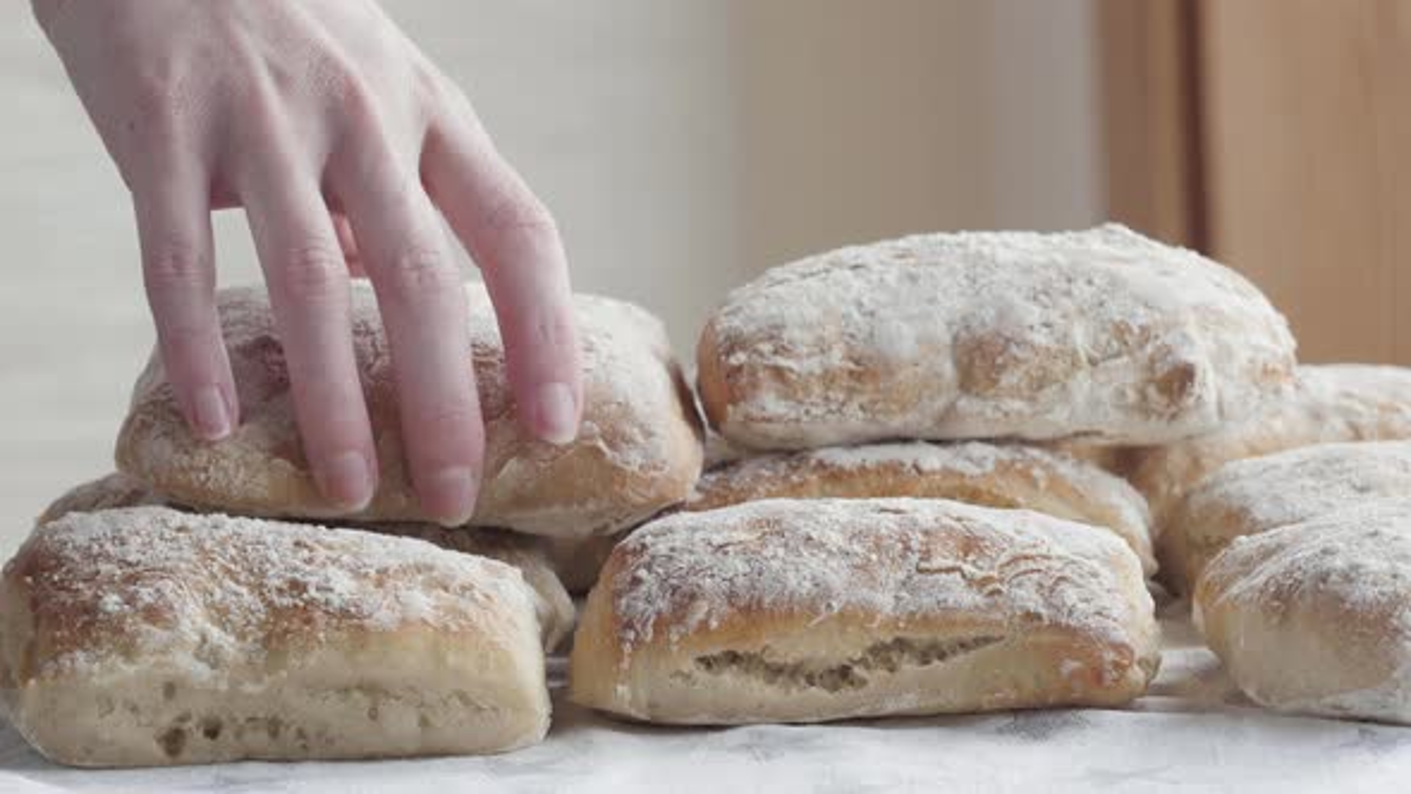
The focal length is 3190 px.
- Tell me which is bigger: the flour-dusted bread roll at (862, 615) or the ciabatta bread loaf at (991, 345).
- The ciabatta bread loaf.
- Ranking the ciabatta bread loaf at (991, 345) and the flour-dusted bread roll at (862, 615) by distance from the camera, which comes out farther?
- The ciabatta bread loaf.
